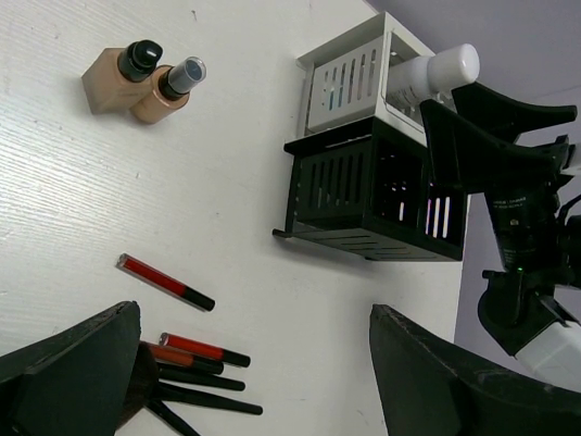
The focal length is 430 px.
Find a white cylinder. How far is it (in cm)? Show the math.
Location: (414, 81)
Endpoints: (425, 56), (438, 92)
Apparent size = √((438 − 425)² + (92 − 56)²) = 38 px
Real size ≈ 3.7 cm
Depth = focal length × real size / apparent size = 430 × 3.7 / 38 = 41.9 cm
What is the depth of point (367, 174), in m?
0.400
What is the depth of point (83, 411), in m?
0.106
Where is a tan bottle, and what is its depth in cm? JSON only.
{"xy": [173, 82], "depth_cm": 32.9}
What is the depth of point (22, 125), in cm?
33.2
